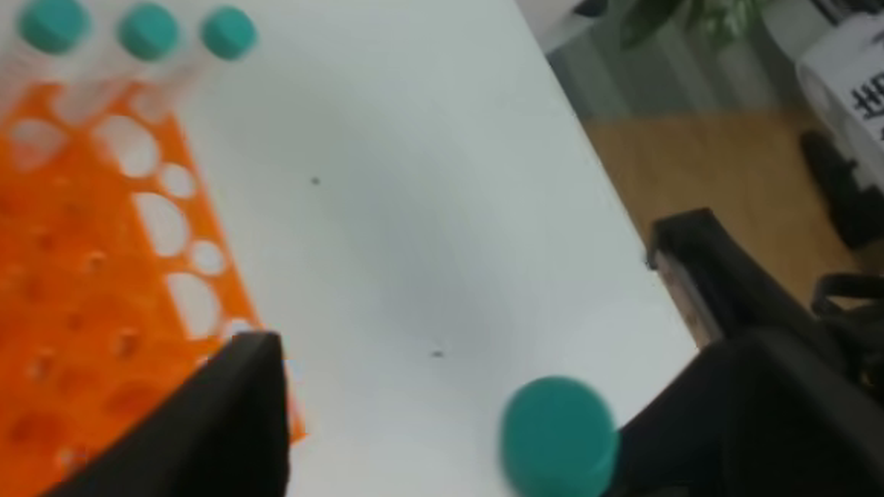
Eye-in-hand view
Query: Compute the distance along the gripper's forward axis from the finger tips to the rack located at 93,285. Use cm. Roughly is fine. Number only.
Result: 22
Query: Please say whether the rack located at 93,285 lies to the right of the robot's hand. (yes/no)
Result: No
